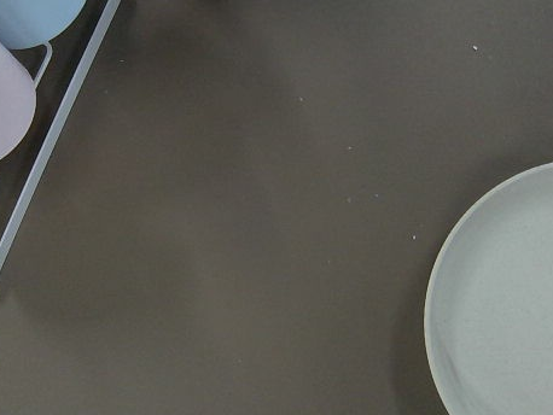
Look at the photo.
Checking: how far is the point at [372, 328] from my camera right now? 14.1 inches.
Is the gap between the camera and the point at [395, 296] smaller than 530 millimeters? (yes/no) Yes.
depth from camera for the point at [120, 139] 14.5 inches.
